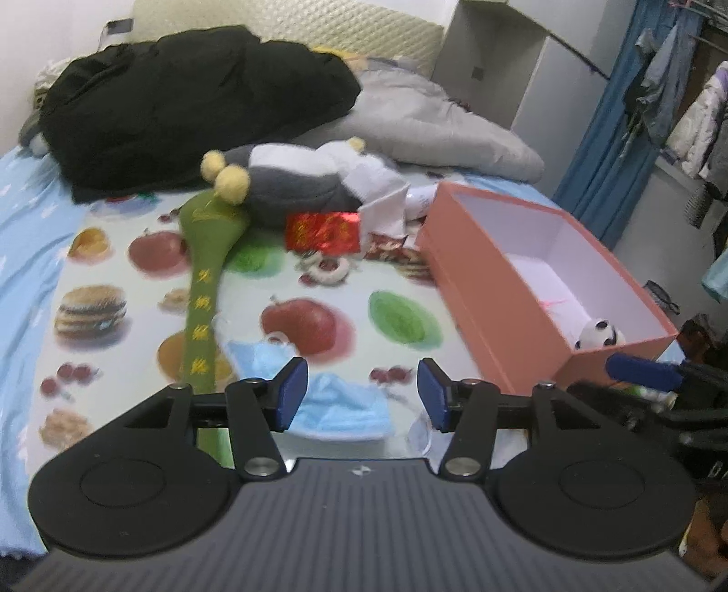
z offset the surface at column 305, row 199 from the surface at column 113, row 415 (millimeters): 216
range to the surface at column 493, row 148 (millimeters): 902
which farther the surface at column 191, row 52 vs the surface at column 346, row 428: surface at column 191, row 52
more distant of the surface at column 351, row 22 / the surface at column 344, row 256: surface at column 351, row 22
